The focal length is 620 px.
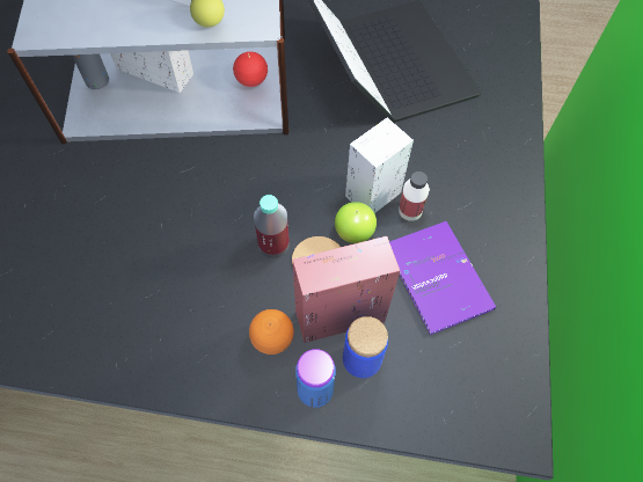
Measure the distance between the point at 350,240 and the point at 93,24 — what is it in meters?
0.607

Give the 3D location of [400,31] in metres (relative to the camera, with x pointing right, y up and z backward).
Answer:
(0.184, 0.488, -1.432)

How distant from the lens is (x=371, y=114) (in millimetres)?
1335

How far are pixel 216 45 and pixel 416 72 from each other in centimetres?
49.9

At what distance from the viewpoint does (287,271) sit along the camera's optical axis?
115.9 centimetres

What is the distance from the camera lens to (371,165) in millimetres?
1065

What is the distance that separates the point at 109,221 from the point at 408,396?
65.5 cm

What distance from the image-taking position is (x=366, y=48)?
55.38 inches

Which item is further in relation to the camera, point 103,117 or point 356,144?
point 103,117

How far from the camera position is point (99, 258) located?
116.6 cm

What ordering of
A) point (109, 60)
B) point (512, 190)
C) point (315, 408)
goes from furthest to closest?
1. point (109, 60)
2. point (512, 190)
3. point (315, 408)

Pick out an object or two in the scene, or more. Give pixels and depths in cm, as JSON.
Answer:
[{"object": "book", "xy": [440, 278], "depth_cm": 114.4}, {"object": "box", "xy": [378, 165], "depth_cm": 105.9}, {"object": "bottle", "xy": [271, 227], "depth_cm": 107.2}, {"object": "jar", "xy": [315, 378], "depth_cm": 92.7}]

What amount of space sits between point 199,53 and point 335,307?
0.734 m

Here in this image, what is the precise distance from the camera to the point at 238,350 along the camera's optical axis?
1088mm

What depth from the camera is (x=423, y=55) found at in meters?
1.400

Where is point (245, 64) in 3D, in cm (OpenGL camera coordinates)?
(-16.2, 37.3, -128.9)

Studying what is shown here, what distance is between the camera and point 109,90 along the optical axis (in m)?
1.336

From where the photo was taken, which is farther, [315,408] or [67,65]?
[67,65]
